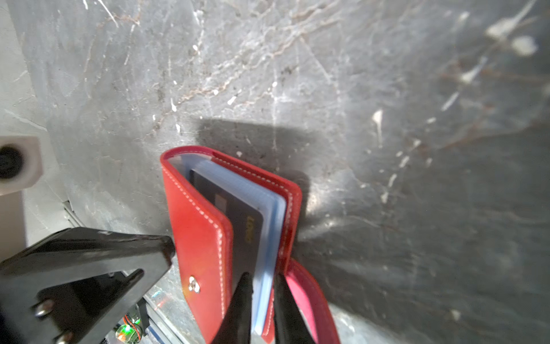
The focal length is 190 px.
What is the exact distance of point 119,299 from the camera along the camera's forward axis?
121 millimetres

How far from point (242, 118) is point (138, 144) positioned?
0.123 m

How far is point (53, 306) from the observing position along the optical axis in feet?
0.358

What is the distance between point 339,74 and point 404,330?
0.318ft

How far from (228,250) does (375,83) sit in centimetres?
7.7

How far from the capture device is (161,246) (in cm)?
13.0

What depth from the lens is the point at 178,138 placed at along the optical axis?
5.30 inches

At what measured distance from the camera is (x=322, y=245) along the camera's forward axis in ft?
0.290

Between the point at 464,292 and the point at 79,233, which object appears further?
the point at 79,233

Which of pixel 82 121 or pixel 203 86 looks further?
pixel 82 121

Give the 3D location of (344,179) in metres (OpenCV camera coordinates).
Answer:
(0.032, 0.003, 0.076)

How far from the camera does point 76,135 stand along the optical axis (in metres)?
0.276

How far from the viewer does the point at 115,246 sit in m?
0.129

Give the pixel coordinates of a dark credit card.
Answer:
(235, 208)

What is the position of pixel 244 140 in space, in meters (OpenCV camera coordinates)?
(-0.010, -0.016, 0.101)

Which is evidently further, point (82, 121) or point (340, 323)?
point (82, 121)

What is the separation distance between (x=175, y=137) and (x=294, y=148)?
92 millimetres

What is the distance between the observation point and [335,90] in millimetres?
71
